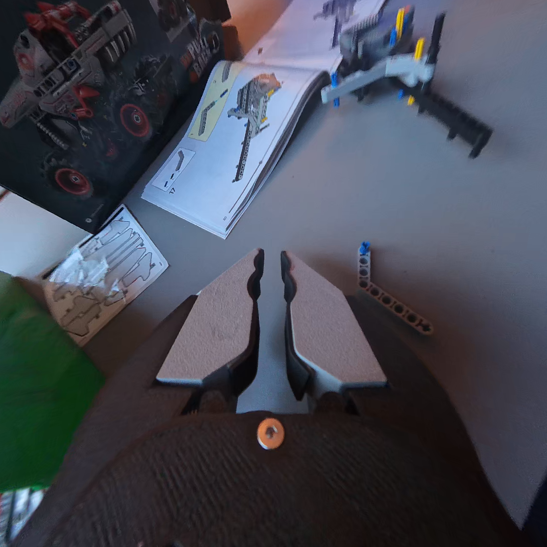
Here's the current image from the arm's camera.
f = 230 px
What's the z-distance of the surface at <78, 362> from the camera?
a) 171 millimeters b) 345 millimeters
a
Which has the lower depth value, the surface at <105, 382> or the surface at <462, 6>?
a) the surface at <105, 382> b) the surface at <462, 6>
a
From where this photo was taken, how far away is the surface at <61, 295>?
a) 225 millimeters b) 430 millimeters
a
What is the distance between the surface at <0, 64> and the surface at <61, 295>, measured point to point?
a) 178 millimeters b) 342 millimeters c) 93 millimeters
a
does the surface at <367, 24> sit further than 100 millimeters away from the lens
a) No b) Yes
b
